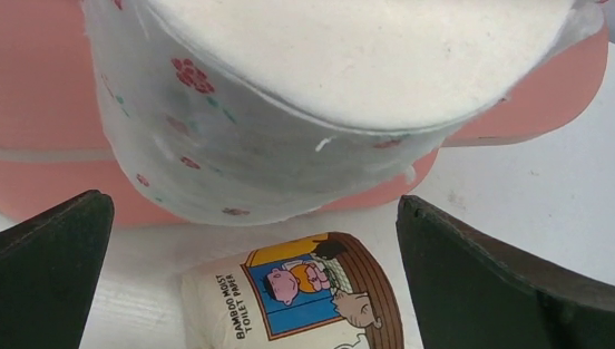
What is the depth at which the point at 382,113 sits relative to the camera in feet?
0.276

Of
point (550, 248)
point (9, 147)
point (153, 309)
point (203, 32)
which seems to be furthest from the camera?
point (550, 248)

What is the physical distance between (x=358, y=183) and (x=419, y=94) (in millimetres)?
36

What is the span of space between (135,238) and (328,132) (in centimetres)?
30.4

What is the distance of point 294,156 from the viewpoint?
0.098 metres

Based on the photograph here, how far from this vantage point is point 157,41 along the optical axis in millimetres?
82

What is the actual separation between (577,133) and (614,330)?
0.548 m

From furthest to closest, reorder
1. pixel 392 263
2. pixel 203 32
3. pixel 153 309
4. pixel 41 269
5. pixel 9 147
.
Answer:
pixel 392 263 → pixel 153 309 → pixel 9 147 → pixel 41 269 → pixel 203 32

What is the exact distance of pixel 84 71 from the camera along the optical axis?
17.9cm

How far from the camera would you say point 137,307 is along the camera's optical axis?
34.2 centimetres

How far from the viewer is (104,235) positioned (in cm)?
14.5

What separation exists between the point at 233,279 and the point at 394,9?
222 mm

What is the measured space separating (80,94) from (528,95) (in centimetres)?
21.6

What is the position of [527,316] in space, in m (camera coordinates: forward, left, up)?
(0.079, -0.034, -0.022)

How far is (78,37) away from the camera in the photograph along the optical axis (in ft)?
0.596

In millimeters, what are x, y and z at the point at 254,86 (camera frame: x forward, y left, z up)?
(79, 9, 15)

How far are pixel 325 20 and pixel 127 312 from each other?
0.313 m

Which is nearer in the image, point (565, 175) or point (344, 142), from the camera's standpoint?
point (344, 142)

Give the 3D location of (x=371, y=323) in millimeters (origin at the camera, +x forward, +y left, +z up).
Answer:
(291, -37, -87)

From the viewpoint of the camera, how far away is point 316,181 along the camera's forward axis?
0.366 ft

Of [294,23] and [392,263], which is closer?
[294,23]

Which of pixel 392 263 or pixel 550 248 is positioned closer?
pixel 392 263

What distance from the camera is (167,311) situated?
349 millimetres
